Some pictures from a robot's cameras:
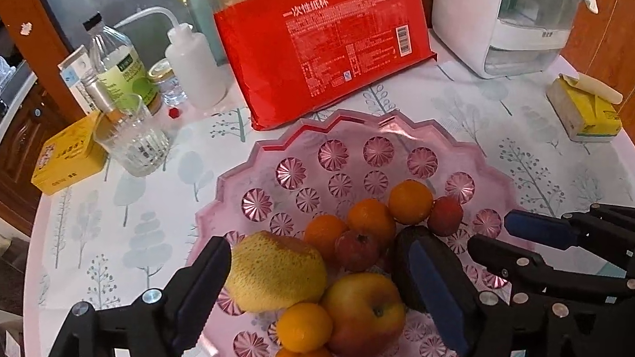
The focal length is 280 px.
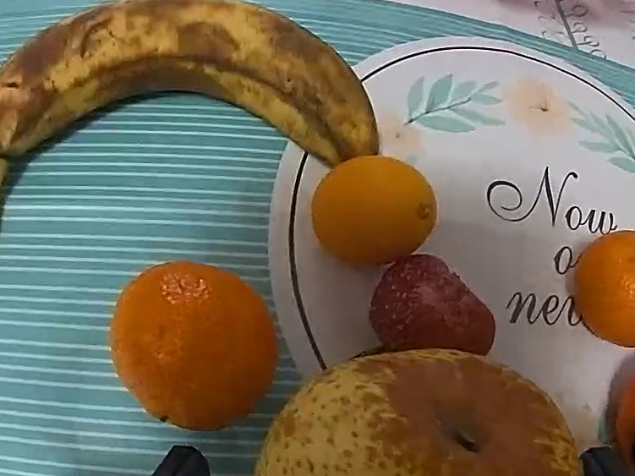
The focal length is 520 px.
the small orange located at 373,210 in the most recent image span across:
0.035 m.
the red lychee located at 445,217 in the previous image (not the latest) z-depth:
0.211 m.
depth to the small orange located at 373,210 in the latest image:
0.137 m.
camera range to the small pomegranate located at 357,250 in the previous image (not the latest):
0.194 m.
